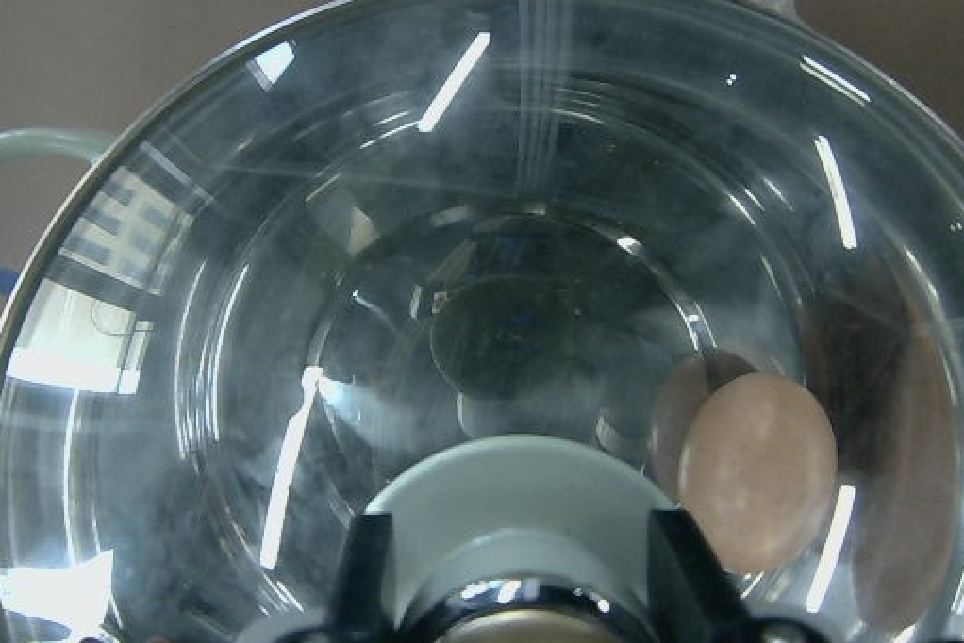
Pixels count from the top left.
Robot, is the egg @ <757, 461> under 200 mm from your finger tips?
Yes.

